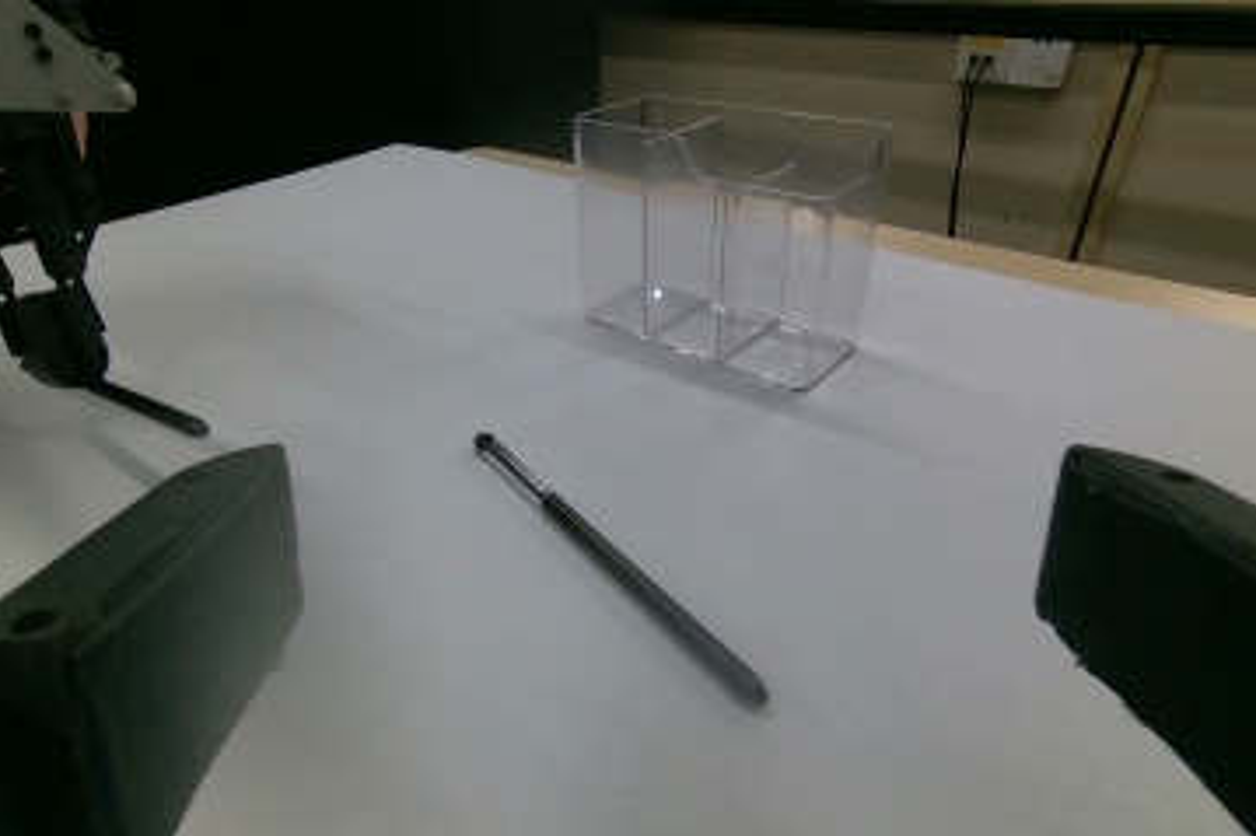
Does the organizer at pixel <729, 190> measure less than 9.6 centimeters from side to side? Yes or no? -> no
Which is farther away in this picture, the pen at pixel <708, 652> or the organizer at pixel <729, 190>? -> organizer
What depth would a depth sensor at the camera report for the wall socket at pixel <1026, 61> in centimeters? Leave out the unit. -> 125.2
